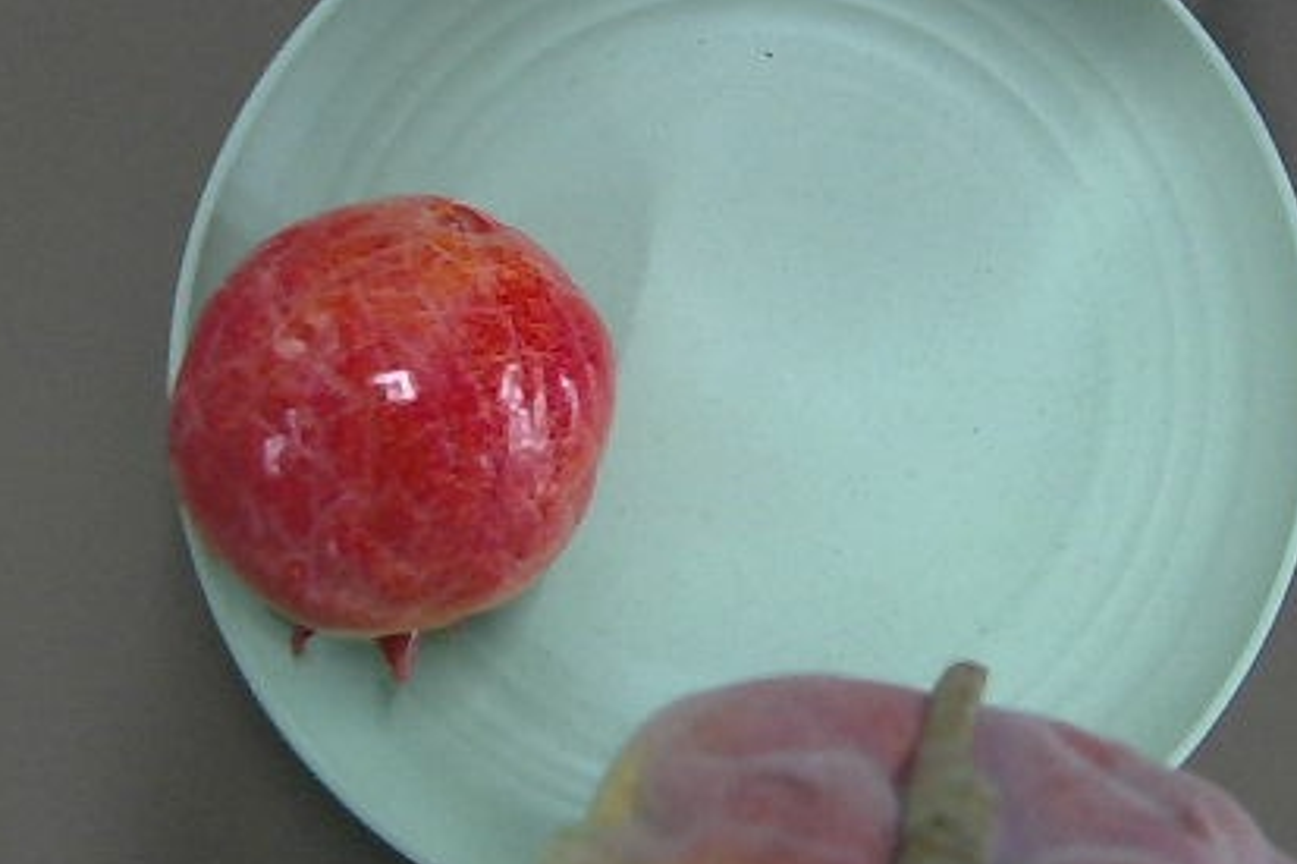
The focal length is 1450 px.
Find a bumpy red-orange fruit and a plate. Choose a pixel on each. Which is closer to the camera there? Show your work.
Bumpy red-orange fruit: at (390, 397), depth: about 23.3 cm
Plate: at (915, 202), depth: about 31.5 cm
Compare the depths: 23.3 < 31.5
Answer: bumpy red-orange fruit
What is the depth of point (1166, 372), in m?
0.312
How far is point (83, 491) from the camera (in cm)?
31.2
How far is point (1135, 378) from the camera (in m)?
0.314
